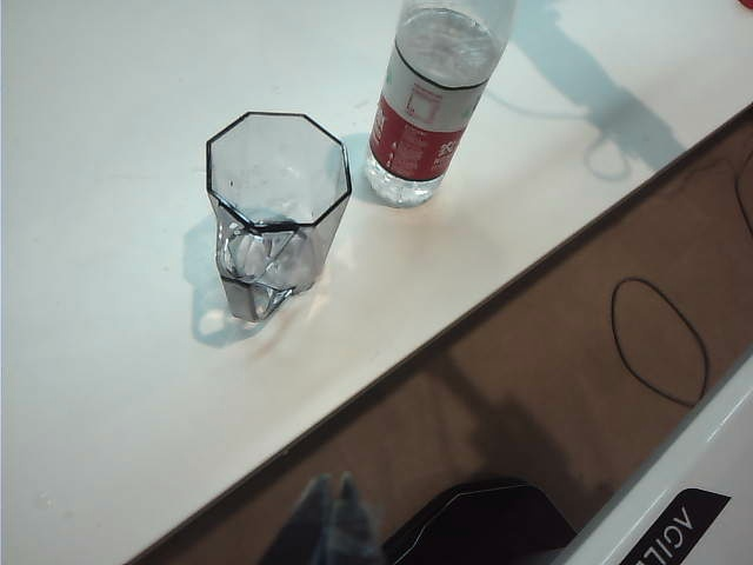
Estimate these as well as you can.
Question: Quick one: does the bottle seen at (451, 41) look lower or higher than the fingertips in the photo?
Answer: The bottle seen at (451, 41) is higher in the photo.

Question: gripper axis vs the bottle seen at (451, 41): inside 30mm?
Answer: No

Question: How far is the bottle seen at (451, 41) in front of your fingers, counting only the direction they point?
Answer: The bottle seen at (451, 41) lies ahead of the gripper tips, along the gripper axis, by 26.6cm.

